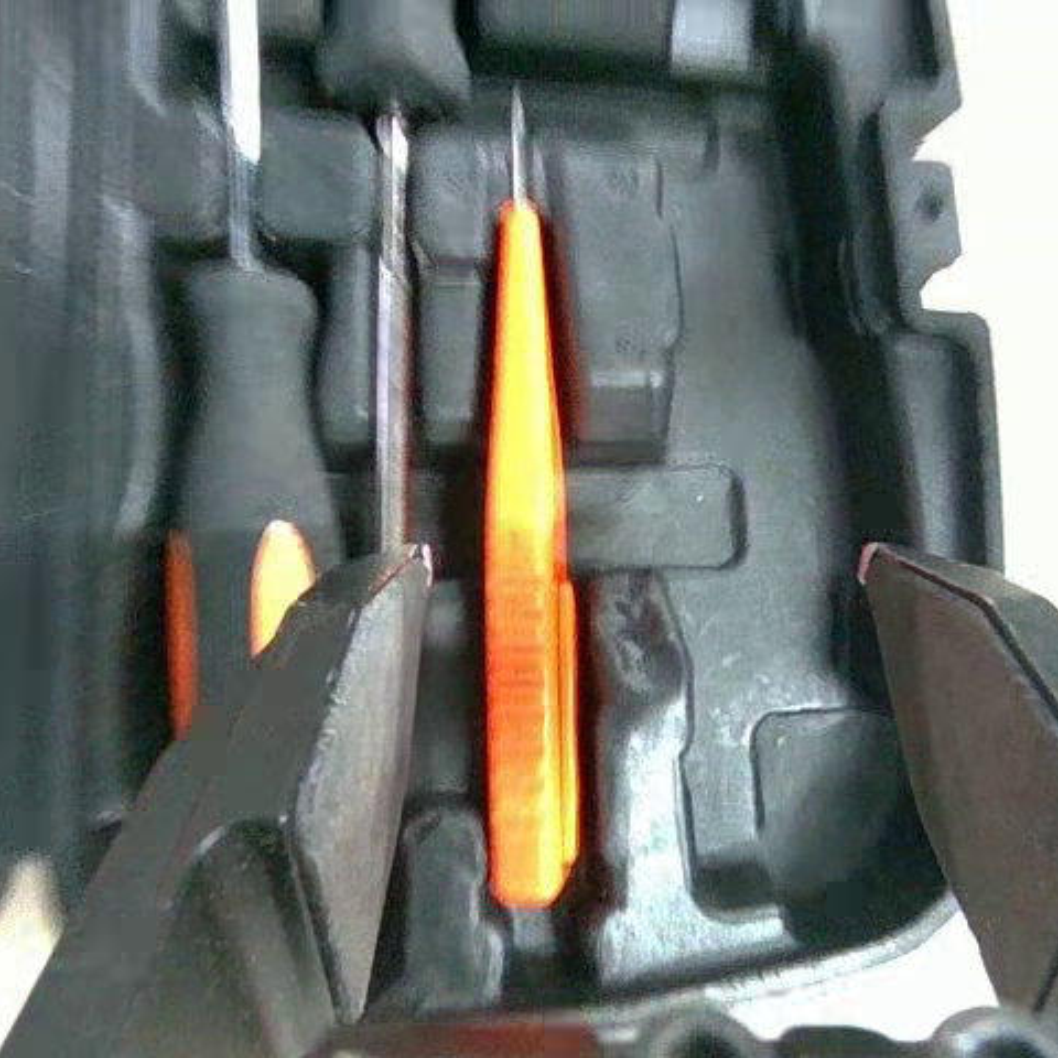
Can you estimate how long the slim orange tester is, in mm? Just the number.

107

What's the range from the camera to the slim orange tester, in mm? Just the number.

125

